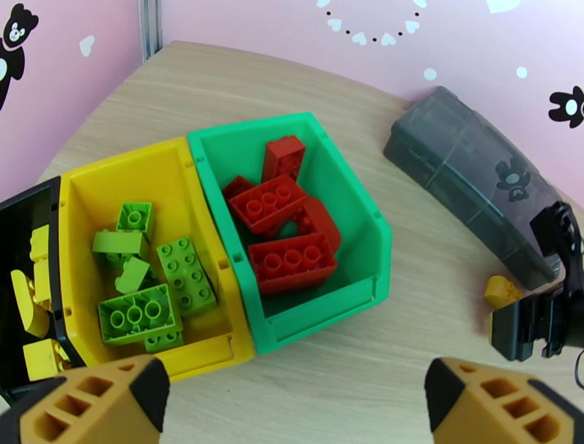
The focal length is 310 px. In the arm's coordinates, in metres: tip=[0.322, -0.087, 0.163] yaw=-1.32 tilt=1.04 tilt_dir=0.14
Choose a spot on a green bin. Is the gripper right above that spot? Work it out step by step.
Green bin: pixel (366, 219)
Where the gripper would land: (260, 388)
Gap right in the picture ≈ 0.071 m
Gap up in the picture ≈ 0.125 m
Picture right, in the arm's axes = (cos(yaw), sin(yaw)) = (cos(-1.32), sin(-1.32)) = (0.248, -0.969)
Picture up, in the arm's axes = (-sin(yaw), cos(yaw)) = (0.969, 0.248)
Move = gap right * picture right + gap up * picture up = 0.071 * (0.248, -0.969) + 0.125 * (0.969, 0.248) = (0.139, -0.038) m
New position = tip + move = (0.322, -0.087) + (0.139, -0.038) = (0.461, -0.125) m
Distance to move = sqrt(0.139^2 + (-0.038)^2) = 0.144 m
Lined up (within 0.02 m)? 0.144 >= 0.02, so no
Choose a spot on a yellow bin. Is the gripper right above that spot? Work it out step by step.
Yellow bin: pixel (145, 168)
Where the gripper would land: (260, 388)
Gap right in the picture ≈ -0.114 m
Gap up in the picture ≈ 0.161 m
Picture right, in the arm's axes = (cos(yaw), sin(yaw)) = (cos(-1.32), sin(-1.32)) = (0.248, -0.969)
Picture up, in the arm's axes = (-sin(yaw), cos(yaw)) = (0.969, 0.248)
Move = gap right * picture right + gap up * picture up = -0.114 * (0.248, -0.969) + 0.161 * (0.969, 0.248) = (0.128, 0.150) m
New position = tip + move = (0.322, -0.087) + (0.128, 0.150) = (0.450, 0.063) m
Distance to move = sqrt(0.128^2 + 0.150^2) = 0.197 m
Lined up (within 0.02 m)? 0.197 >= 0.02, so no
